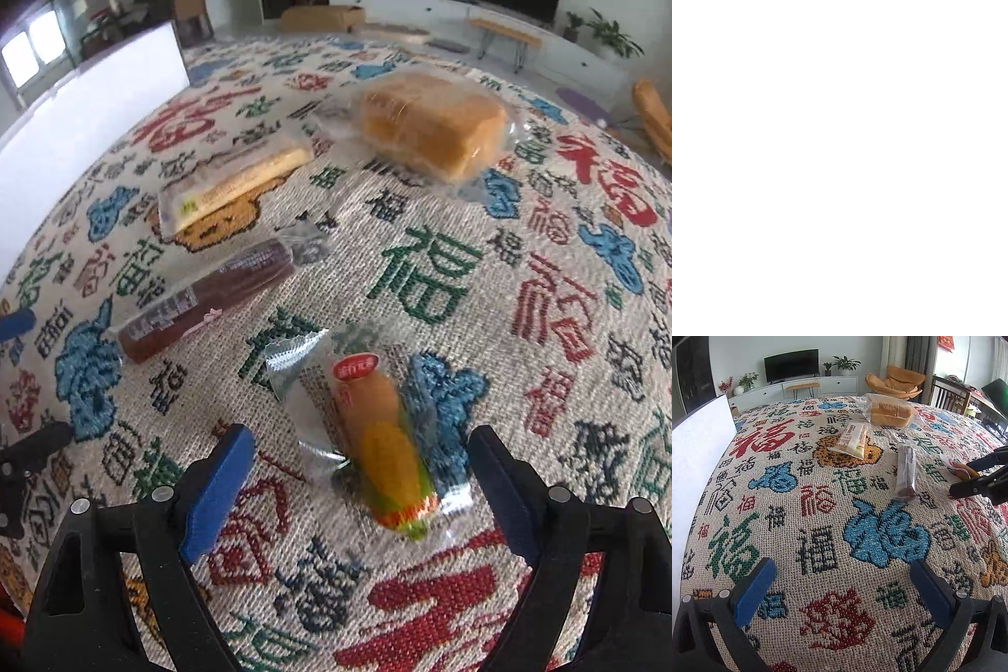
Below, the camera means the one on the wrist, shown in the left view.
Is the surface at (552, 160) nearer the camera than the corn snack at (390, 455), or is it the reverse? the corn snack at (390, 455)
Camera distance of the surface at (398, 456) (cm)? 9.9 centimetres
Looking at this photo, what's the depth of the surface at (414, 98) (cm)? 13.5 centimetres
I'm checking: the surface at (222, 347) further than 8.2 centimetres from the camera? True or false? true
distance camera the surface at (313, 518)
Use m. 0.108 metres
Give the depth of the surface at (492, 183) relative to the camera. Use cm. 16.8 centimetres
